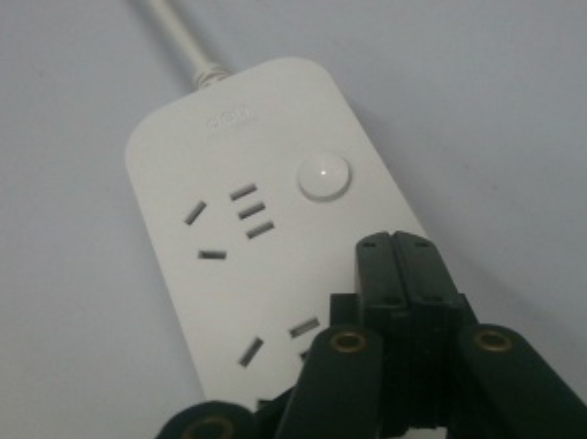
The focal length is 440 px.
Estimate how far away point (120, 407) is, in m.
0.133
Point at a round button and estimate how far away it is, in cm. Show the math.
Pixel: (322, 177)
Edge pixels: (298, 177), (349, 177)
Apparent size = 349 - 298 = 51 px
Real size ≈ 1.4 cm
Depth = focal length × real size / apparent size = 440 × 1.4 / 51 = 12.1 cm
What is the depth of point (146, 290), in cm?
14.6
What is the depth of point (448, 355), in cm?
6.7
